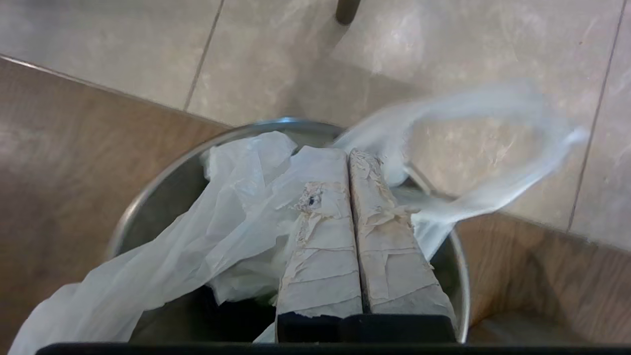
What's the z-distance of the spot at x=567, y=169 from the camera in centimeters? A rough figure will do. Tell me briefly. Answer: Approximately 49 centimeters.
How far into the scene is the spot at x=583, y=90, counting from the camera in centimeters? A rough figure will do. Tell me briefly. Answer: Roughly 50 centimeters.
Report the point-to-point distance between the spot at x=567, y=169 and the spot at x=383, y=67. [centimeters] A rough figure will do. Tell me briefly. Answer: 32 centimeters
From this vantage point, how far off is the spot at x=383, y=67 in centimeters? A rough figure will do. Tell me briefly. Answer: The depth is 49 centimeters.
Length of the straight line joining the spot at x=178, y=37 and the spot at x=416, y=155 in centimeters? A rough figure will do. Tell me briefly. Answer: That's roughly 39 centimeters.
